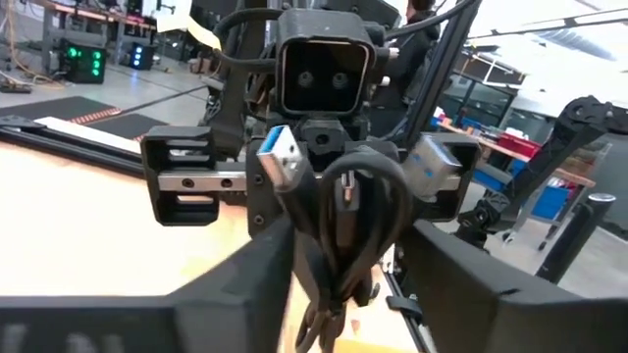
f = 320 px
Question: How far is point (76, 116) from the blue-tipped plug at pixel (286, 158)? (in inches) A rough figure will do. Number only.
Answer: 136

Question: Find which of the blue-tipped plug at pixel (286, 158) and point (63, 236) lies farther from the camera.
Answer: point (63, 236)

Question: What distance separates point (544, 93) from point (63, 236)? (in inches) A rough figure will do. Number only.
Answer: 219

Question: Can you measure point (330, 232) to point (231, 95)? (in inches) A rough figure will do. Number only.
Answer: 20

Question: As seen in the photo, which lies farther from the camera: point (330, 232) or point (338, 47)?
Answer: point (338, 47)

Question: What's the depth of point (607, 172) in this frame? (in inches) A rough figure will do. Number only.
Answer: 149

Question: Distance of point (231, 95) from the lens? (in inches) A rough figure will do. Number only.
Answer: 22

